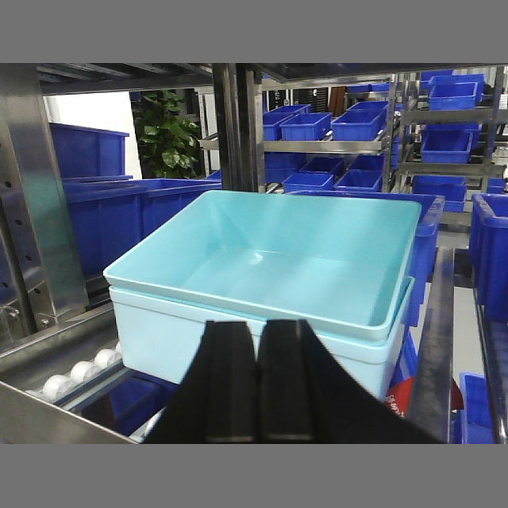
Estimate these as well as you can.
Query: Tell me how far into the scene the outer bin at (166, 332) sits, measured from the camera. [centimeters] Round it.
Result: Approx. 41 centimetres.
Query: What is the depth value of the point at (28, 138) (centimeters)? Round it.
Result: Approx. 45 centimetres.
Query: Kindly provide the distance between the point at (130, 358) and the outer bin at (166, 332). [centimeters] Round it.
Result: Approx. 7 centimetres.
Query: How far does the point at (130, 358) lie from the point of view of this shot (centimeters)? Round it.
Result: Approx. 45 centimetres.
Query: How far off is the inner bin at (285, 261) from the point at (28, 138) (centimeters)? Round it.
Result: Approx. 36 centimetres.
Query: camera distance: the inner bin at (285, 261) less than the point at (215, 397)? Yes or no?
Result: No.
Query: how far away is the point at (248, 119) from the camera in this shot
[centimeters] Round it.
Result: Approx. 82 centimetres.
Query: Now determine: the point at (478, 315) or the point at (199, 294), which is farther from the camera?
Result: The point at (478, 315).
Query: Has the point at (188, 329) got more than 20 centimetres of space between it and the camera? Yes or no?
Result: Yes.
